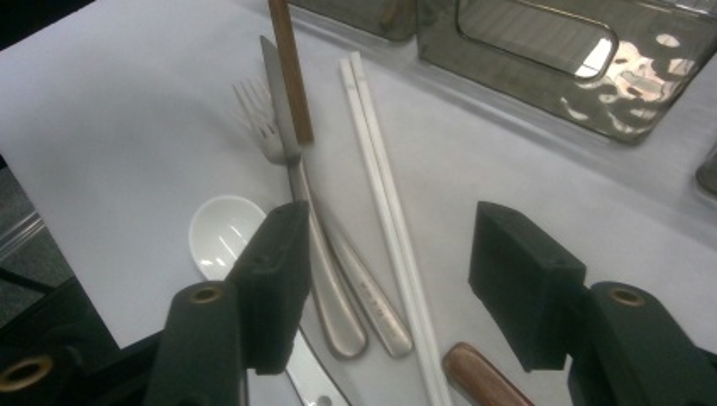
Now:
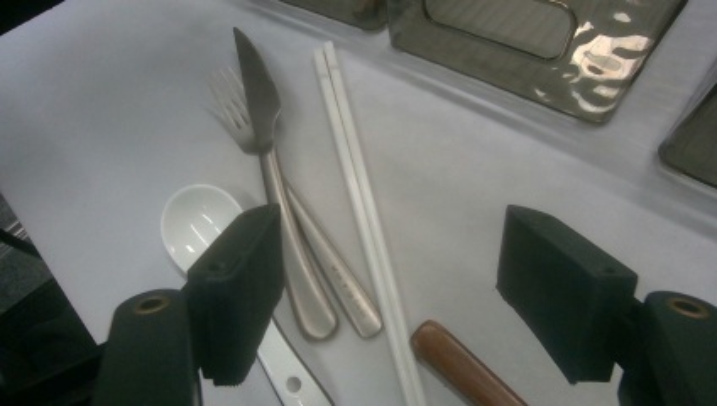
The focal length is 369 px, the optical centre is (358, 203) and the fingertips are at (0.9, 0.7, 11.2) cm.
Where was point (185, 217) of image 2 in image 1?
[213, 228]
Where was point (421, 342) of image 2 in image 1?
[453, 364]
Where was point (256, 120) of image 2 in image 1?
[282, 130]
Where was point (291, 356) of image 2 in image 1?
[322, 374]
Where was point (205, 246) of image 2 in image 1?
[233, 258]
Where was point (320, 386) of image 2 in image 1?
[349, 404]
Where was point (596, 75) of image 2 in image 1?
[633, 96]
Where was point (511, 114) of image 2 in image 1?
[542, 131]
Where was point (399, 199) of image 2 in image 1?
[428, 216]
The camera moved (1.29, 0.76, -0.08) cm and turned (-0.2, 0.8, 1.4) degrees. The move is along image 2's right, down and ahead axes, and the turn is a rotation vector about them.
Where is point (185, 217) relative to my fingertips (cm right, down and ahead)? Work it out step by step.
Same point in image 1: (213, 228)
Lens distortion: small
Without the rotation = (213, 228) rotated by (0.2, -0.8, -1.4) degrees = (208, 230)
Disparity in x = 208 - 185 = 23 px
Pixels from centre = 208 - 358 = -150 px
Depth = (focal length * move right - pixels from centre * move ahead) / disparity = (369 * 1.29 - (-150) * (-0.08)) / 23 = (476.01 - 12) / 23 = 464.01 / 23 = 20.2 cm
Right of the camera = (x - centre x) * depth / focal length = (185 - 358) * 20.2 / 369 = -9.5 cm
Down from the camera = (y - centre y) * depth / focal length = (217 - 203) * 20.2 / 369 = 0.8 cm
Offset = (right, down, depth) - fingertips = (-9.5, 0.8, 20.2) - (0.9, 0.7, 11.2) = (-10.4, 0.1, 9.0) cm
Is that point where the fingertips would close? no
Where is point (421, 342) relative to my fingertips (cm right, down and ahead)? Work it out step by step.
Same point in image 1: (453, 364)
Lens distortion: small
Without the rotation = (453, 364) rotated by (0.2, -0.8, -1.4) degrees = (451, 360)
Disparity in x = 451 - 421 = 30 px
Pixels from centre = 451 - 358 = 93 px
Depth = (focal length * move right - pixels from centre * move ahead) / disparity = (369 * 1.29 - 93 * (-0.08)) / 30 = (476.01 - (-7.44)) / 30 = 483.45 / 30 = 16.1 cm
Right of the camera = (x - centre x) * depth / focal length = (421 - 358) * 16.1 / 369 = 2.7 cm
Down from the camera = (y - centre y) * depth / focal length = (342 - 203) * 16.1 / 369 = 6.1 cm
Offset = (right, down, depth) - fingertips = (2.7, 6.1, 16.1) - (0.9, 0.7, 11.2) = (1.8, 5.4, 4.9) cm
Is that point where the fingertips would close? no
